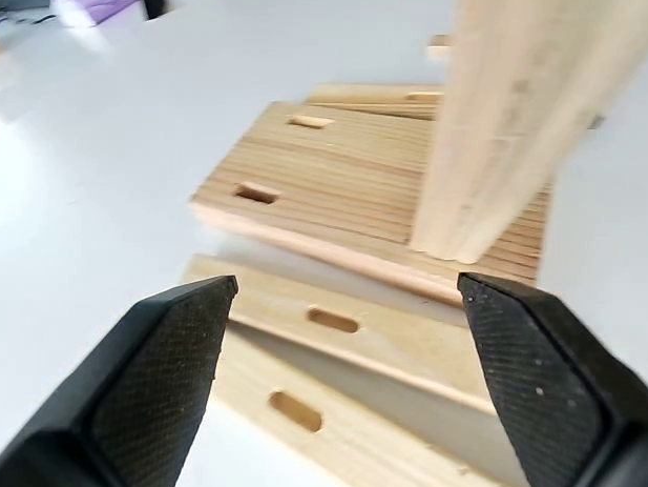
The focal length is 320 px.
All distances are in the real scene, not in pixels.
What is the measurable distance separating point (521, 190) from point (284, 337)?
0.136 metres

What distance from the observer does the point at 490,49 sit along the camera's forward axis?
0.084m

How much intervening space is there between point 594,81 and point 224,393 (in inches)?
7.80

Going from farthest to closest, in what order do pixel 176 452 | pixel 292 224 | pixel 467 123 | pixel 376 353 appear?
pixel 292 224 > pixel 376 353 > pixel 467 123 > pixel 176 452

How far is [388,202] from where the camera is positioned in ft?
0.710

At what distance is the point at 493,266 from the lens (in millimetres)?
172

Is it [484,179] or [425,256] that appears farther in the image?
[425,256]

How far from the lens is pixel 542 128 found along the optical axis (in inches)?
3.69

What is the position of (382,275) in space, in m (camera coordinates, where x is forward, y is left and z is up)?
(0.190, -0.036, -0.019)

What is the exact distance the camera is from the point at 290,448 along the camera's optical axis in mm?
154

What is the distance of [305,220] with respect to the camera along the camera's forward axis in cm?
21.6

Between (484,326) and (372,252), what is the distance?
111mm

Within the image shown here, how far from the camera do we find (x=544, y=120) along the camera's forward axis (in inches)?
3.60

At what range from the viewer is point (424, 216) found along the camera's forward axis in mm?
157

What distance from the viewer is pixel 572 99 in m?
0.084

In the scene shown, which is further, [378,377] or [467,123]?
[378,377]

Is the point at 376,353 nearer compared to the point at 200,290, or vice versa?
the point at 200,290

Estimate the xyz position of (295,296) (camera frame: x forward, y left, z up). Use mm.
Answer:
(190, 17, -32)

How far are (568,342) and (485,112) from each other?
0.235ft

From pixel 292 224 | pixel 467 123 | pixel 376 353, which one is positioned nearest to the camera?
pixel 467 123

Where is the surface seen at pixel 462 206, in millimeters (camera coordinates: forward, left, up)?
(137, -60, 16)

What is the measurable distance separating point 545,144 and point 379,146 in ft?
0.529

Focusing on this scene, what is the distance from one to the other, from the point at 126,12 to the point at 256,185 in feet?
2.120
